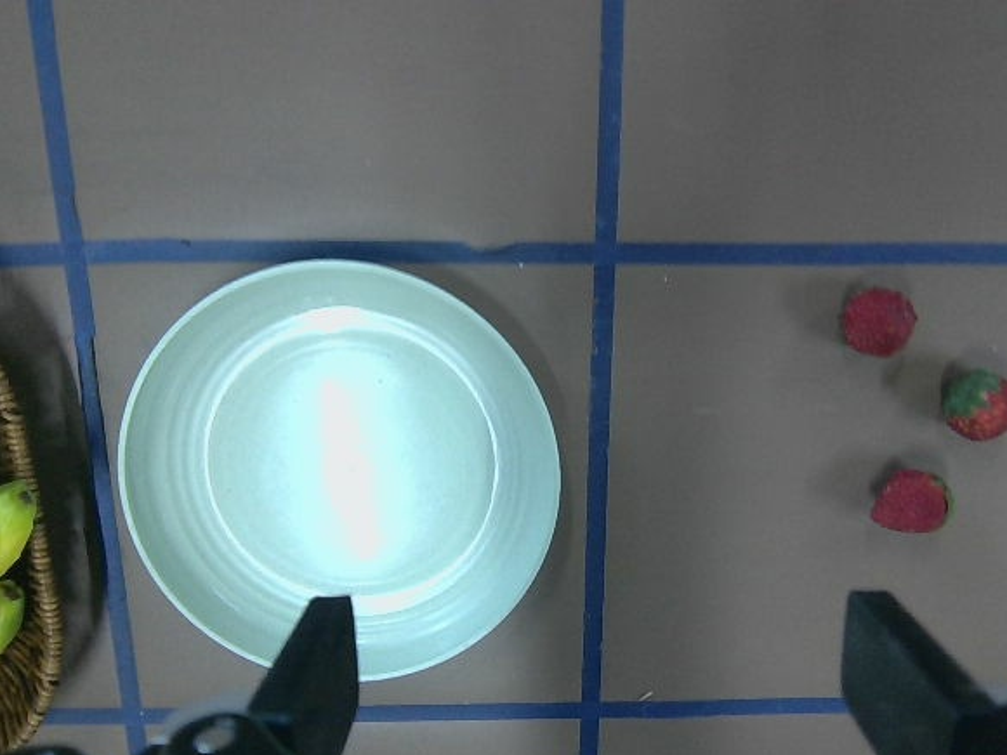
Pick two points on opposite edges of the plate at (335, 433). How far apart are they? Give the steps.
True size ≈ 19.5 cm
Edge pixels: (122, 434), (558, 501)
Size in the image = sqrt((558 - 122)^2 + (501 - 434)^2) = 441 px
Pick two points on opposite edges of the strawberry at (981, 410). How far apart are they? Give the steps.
True size ≈ 3.2 cm
Edge pixels: (981, 370), (981, 439)
Size in the image = 439 - 370 = 69 px
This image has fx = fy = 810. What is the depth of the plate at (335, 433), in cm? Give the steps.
Depth = focal length * true size / size in the image = 810 * 19.5 / 441 = 35.8 cm
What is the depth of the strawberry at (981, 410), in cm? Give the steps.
Depth = focal length * true size / size in the image = 810 * 3.2 / 69 = 37.6 cm
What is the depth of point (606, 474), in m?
0.40
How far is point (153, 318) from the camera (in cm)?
36.7
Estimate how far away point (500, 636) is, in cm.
41.6
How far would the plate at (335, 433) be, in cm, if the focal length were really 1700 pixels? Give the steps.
Depth = focal length * true size / size in the image = 1700 * 19.5 / 441 = 75.2 cm
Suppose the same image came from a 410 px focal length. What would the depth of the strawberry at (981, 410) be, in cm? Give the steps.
Depth = focal length * true size / size in the image = 410 * 3.2 / 69 = 19.0 cm
